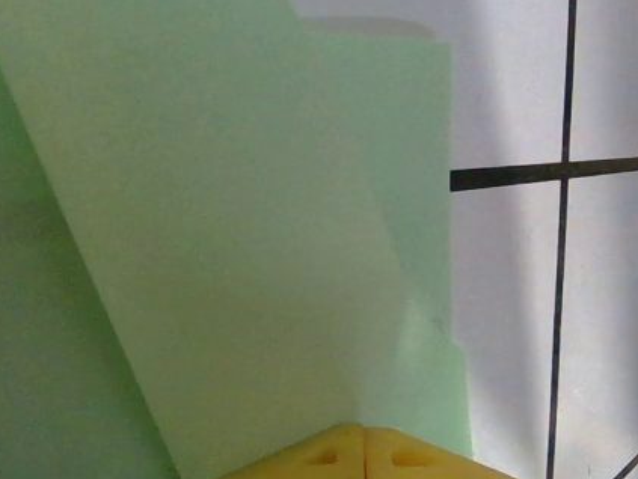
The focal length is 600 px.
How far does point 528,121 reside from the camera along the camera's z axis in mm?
124

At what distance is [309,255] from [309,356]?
0.048 ft

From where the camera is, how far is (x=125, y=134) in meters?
0.064

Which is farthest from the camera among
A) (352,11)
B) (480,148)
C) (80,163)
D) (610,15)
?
(610,15)

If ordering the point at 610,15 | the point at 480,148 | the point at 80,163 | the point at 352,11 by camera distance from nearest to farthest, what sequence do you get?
the point at 80,163
the point at 352,11
the point at 480,148
the point at 610,15

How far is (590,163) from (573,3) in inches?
1.53

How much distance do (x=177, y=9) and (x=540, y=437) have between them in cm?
12.9

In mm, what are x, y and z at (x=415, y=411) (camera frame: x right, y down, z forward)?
(17, 30, 104)

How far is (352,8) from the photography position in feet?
0.285

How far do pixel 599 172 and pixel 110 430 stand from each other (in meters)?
0.132

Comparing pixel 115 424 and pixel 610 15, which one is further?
pixel 610 15

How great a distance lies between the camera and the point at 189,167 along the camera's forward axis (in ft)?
0.227

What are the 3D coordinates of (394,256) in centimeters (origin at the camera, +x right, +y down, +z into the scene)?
(1.2, 0.3, 9.7)

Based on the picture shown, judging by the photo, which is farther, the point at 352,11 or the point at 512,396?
the point at 512,396

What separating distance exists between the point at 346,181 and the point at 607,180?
0.326 ft

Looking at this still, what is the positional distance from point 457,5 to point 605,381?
0.121m

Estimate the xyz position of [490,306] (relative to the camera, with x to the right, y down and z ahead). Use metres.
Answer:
(0.036, 0.014, 0.122)

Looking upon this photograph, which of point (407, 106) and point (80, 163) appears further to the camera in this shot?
point (407, 106)

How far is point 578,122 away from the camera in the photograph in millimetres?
139

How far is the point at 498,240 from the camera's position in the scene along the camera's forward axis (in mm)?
121

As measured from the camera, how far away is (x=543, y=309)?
5.43 inches

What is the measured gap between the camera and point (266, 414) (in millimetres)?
81

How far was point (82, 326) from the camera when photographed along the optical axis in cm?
6.6
